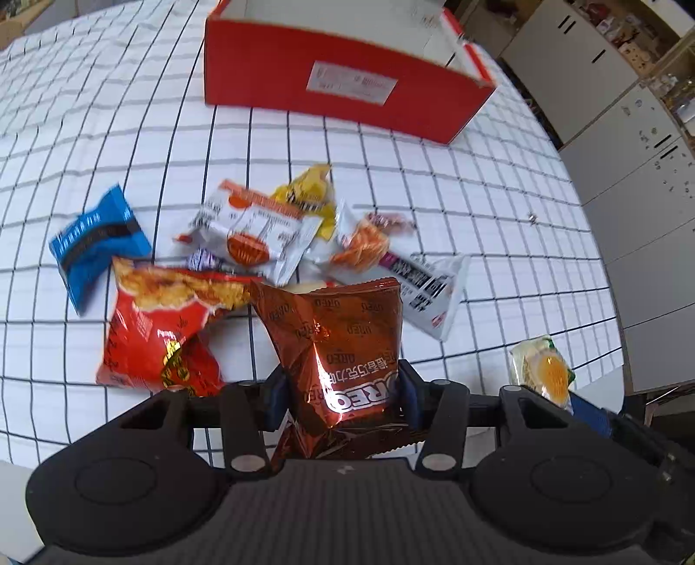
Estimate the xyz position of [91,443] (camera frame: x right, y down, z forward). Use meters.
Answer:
(-0.059, 0.036, 0.053)

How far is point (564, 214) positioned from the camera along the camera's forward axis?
389 mm

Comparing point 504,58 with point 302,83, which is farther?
point 504,58

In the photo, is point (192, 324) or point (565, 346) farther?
point (565, 346)

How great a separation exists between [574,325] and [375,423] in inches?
13.46

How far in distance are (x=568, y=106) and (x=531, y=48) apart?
58.7 cm

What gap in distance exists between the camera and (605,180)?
137.7 centimetres

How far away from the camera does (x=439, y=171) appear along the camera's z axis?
328 millimetres

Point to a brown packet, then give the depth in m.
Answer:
(339,348), 0.127 m

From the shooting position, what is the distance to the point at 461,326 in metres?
0.274

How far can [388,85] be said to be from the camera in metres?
0.261

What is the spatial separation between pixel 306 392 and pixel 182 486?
0.074 m

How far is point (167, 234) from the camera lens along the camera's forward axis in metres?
0.226

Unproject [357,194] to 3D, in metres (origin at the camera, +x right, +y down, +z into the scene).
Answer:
(0.013, -0.086, 0.286)

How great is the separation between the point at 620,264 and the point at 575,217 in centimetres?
159.4

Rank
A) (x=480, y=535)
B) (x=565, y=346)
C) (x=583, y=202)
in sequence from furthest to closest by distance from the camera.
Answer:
(x=583, y=202)
(x=565, y=346)
(x=480, y=535)

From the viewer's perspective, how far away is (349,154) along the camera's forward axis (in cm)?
29.9

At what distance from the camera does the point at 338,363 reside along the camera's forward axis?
0.123 meters
